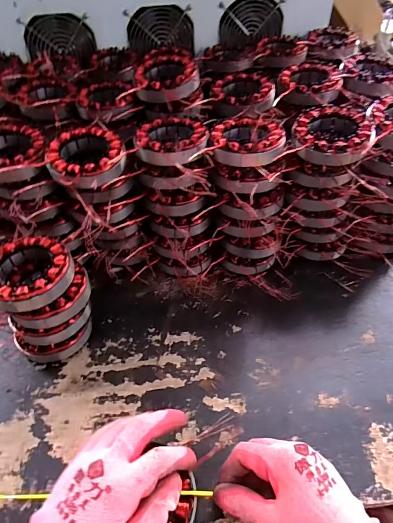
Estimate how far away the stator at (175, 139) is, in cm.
41.5
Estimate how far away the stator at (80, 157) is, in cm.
40.0
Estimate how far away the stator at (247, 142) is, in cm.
41.2
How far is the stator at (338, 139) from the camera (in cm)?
40.4
